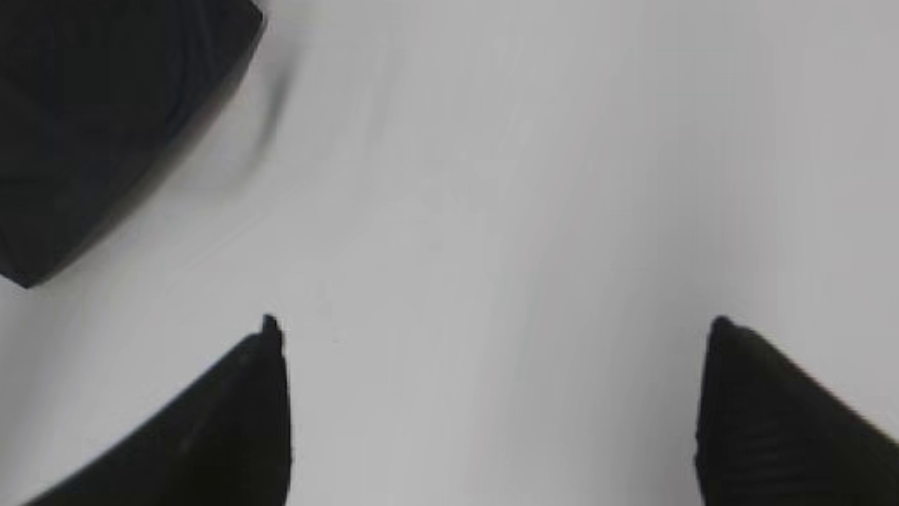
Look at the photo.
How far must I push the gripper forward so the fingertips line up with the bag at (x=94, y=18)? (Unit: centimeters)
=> That'd be 33.3 cm.
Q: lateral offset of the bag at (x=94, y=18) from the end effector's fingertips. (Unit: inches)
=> 7.6 in left, roughly.
